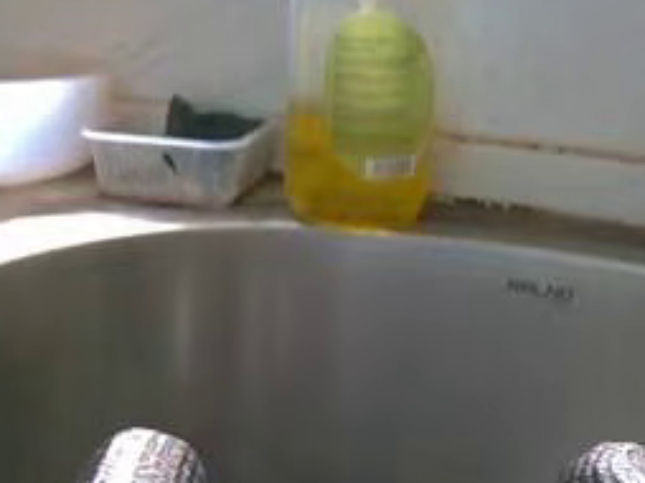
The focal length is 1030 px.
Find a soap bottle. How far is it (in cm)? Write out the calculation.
Position in the image: (359, 125)
Edge pixels: (293, 8), (427, 8)
Span in the image = 427 - 293 = 134 px
Real span ≈ 6.3 cm
Distance from the camera = focal length * real span / span in the image = 1030 * 6.3 / 134 = 48.4 cm
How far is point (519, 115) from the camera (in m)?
0.511
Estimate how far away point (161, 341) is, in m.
0.490
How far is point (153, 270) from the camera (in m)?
0.481
